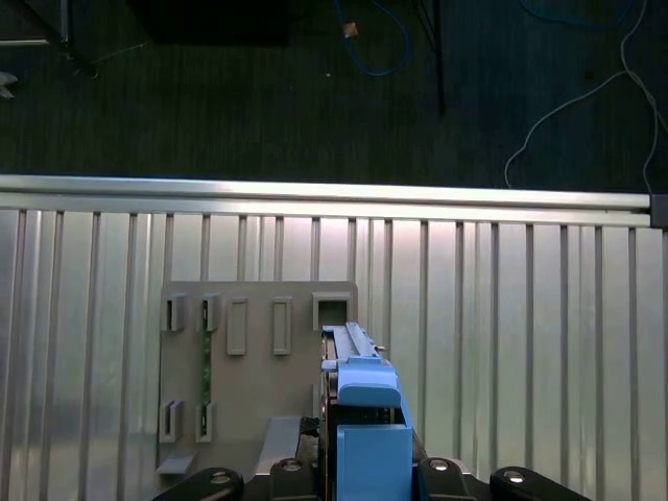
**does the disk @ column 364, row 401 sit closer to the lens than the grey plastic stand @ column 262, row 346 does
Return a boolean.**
true

